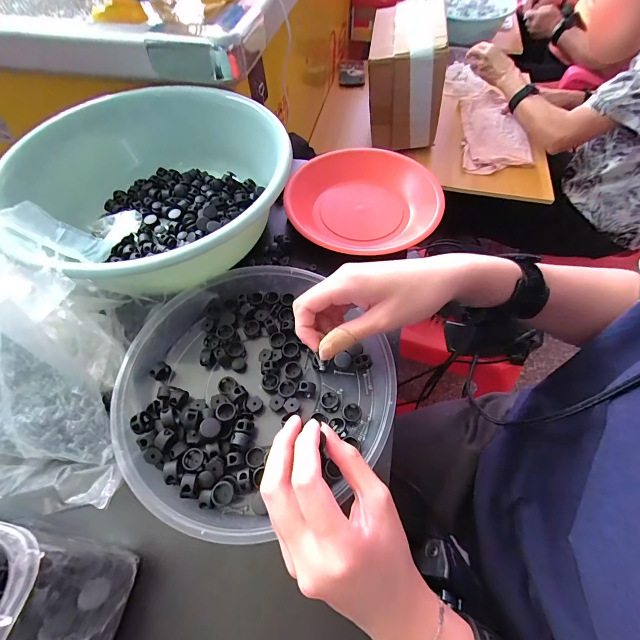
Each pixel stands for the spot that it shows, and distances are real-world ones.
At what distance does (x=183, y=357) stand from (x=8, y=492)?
15.7cm

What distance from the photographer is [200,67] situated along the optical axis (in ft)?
1.345

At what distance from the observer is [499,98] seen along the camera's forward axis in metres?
1.003

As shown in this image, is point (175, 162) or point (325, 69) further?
point (325, 69)

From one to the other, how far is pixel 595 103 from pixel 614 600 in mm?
915

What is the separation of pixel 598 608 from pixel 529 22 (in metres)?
1.717

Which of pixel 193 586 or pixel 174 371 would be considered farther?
pixel 174 371

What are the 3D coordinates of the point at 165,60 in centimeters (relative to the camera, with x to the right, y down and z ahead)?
(-19.4, -32.7, 41.2)

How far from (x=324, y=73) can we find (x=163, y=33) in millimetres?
767

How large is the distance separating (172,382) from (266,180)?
0.910 feet

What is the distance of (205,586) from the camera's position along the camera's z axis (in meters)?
0.237

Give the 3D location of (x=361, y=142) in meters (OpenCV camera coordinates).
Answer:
(0.177, -0.759, 1.400)

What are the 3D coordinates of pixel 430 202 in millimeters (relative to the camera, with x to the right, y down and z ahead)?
(141, -149, 416)

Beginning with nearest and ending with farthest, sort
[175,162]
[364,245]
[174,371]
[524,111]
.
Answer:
1. [174,371]
2. [364,245]
3. [175,162]
4. [524,111]

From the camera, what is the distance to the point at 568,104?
89.4 cm

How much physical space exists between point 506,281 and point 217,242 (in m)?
0.246

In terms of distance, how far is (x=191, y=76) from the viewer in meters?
0.426

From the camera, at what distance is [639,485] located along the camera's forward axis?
193 millimetres

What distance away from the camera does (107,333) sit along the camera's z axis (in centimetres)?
32.5

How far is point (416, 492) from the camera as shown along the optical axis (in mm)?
414

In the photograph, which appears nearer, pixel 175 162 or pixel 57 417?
pixel 57 417

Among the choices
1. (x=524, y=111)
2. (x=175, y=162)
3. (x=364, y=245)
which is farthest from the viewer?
(x=524, y=111)

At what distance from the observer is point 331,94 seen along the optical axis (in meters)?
1.115
